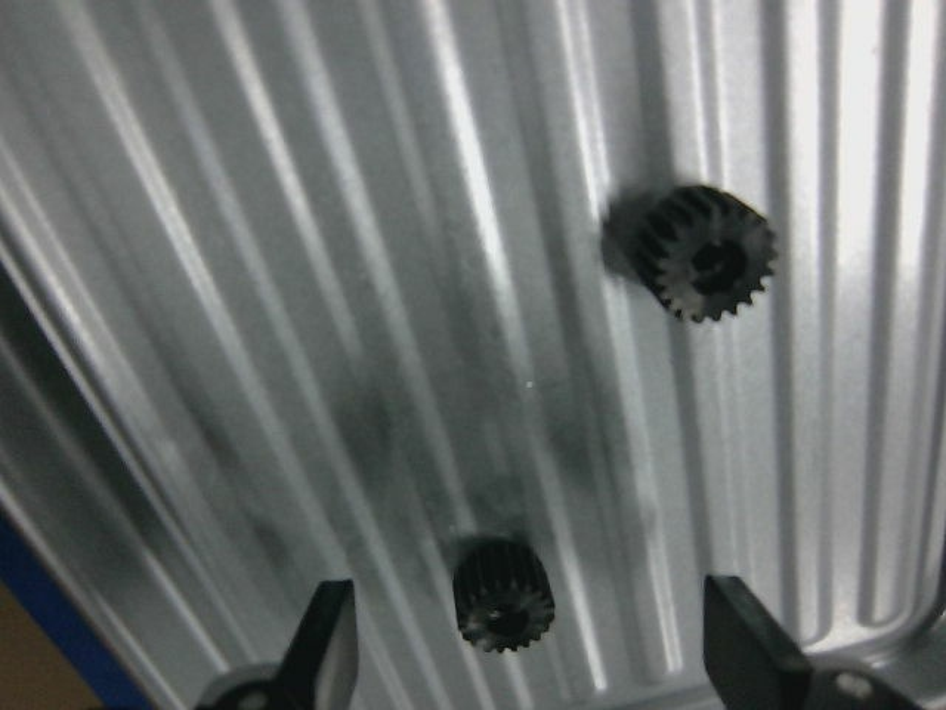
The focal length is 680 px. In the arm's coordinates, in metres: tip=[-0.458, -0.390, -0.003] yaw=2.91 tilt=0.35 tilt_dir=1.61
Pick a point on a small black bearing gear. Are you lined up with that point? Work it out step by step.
Small black bearing gear: at (504, 599)
Spot straight below the gripper: (528, 607)
Error right in the image ≈ -0.007 m
Error up in the image ≈ 0.013 m
Image right, in the arm's axes = (cos(yaw), sin(yaw)) = (cos(2.91), sin(2.91)) = (-0.973, 0.230)
Image up, in the arm's axes = (-sin(yaw), cos(yaw)) = (-0.230, -0.973)
Move = error right × image right + error up × image up = -0.007 × (-0.973, 0.230) + 0.013 × (-0.230, -0.973) = (0.004, -0.014) m
Goal = tip + move = (-0.458, -0.390) + (0.004, -0.014) = (-0.454, -0.404) m
Length of the move = √(0.004² + (-0.014)²) = 0.015 m
Lined up (within 0.02 m)? 0.015 < 0.02, so yes
